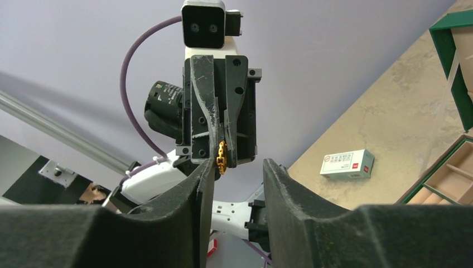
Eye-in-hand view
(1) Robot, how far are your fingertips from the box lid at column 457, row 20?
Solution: Distance is 30.2 cm.
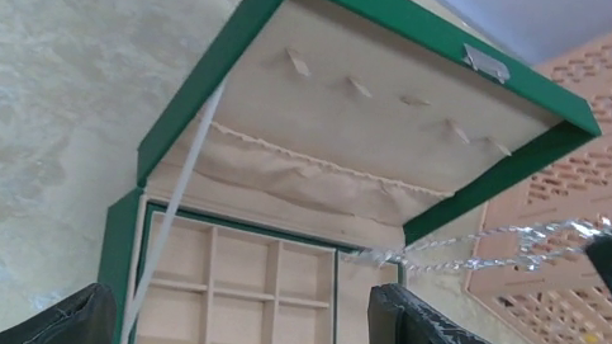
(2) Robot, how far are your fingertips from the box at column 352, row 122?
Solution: Distance is 19.9 cm.
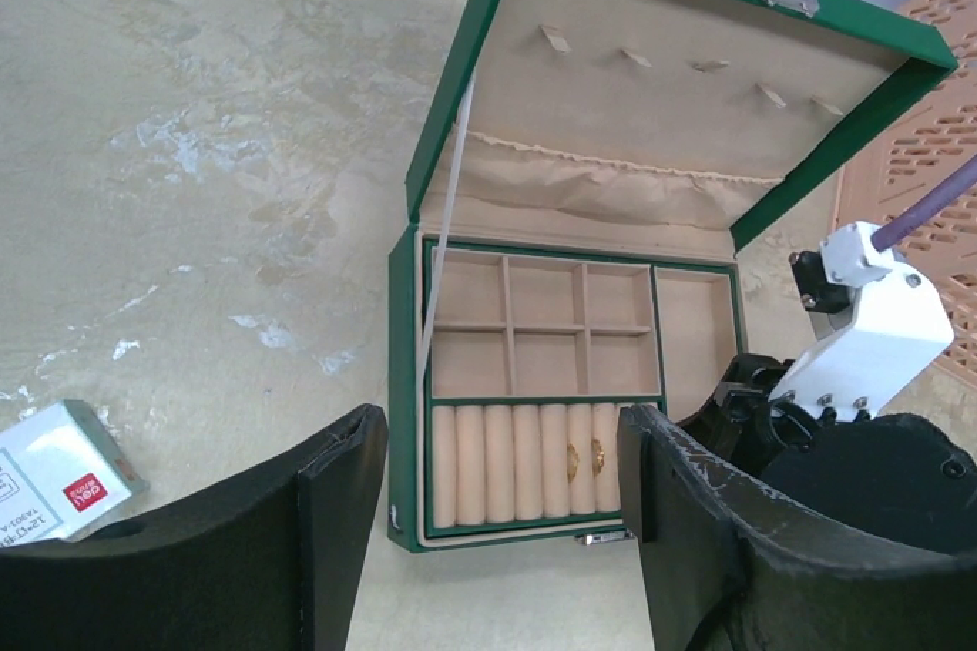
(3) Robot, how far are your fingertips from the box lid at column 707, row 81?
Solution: Distance is 22.1 cm.
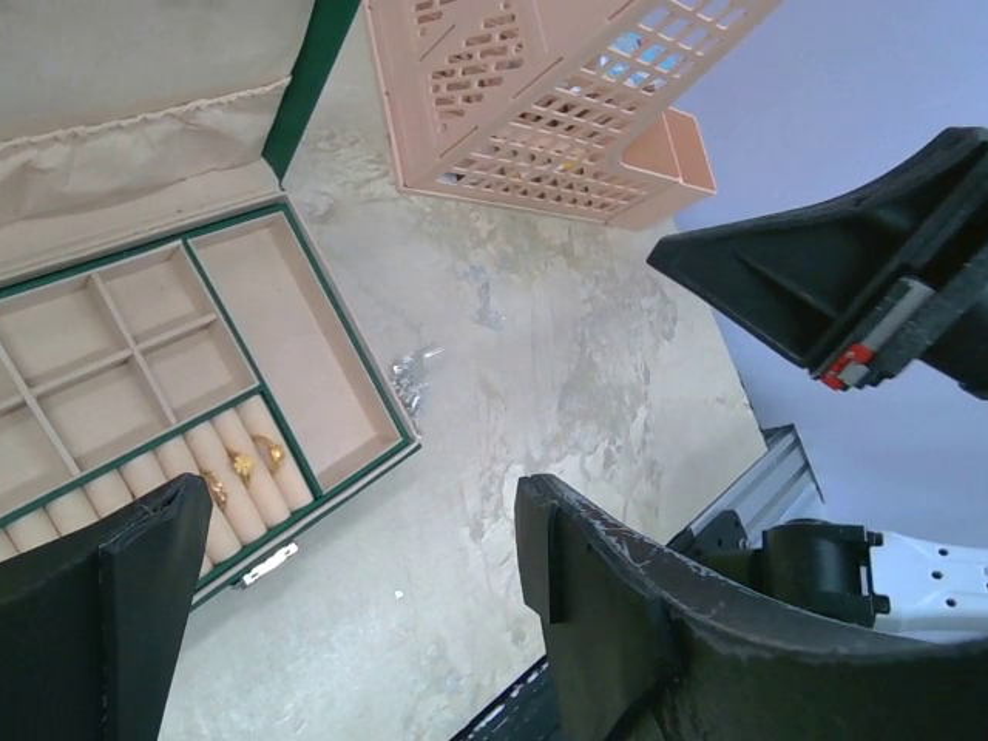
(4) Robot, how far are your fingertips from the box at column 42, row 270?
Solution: Distance is 21.8 cm.
